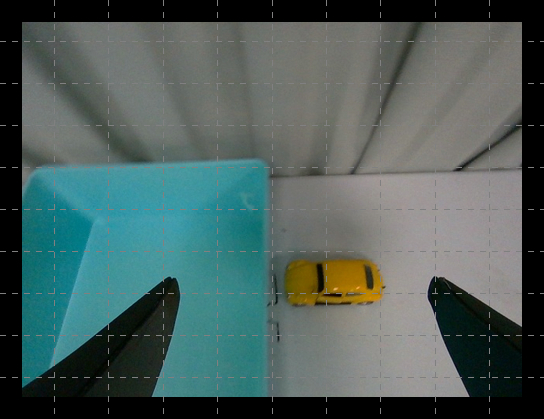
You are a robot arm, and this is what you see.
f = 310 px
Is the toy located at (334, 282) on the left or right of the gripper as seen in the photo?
right
